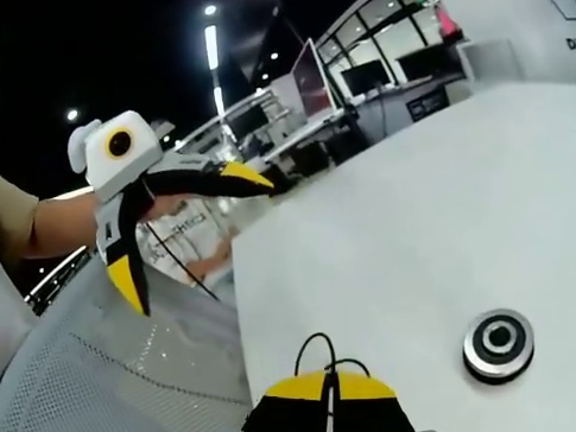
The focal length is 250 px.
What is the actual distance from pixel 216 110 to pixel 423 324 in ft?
17.426

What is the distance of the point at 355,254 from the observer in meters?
0.255

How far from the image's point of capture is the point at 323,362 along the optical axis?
160 millimetres

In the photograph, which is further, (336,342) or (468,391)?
(336,342)

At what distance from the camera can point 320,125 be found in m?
0.633

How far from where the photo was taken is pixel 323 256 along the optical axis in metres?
0.286

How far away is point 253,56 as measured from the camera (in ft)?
2.337

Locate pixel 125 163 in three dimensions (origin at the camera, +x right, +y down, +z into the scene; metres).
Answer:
(-0.149, -0.052, 0.191)

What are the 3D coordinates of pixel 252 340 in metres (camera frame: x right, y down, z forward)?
(-0.039, 0.122, 0.228)

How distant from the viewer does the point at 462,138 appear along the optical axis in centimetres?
36.6

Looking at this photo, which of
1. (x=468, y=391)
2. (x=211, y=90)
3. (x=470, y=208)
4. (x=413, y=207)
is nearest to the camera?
(x=468, y=391)

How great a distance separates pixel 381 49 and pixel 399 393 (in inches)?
165.45

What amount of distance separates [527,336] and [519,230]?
11.6 centimetres

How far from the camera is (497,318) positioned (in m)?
0.092

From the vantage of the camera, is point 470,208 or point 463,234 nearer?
point 463,234

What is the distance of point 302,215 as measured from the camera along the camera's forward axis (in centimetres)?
44.1

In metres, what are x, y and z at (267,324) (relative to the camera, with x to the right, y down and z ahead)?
(-0.023, 0.107, 0.235)

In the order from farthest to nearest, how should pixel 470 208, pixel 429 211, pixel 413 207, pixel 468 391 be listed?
pixel 413 207
pixel 429 211
pixel 470 208
pixel 468 391

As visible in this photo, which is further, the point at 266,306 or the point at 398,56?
the point at 398,56

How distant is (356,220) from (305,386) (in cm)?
26.0

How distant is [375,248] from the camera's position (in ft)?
0.797

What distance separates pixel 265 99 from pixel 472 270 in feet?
16.858

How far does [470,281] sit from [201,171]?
0.759 ft
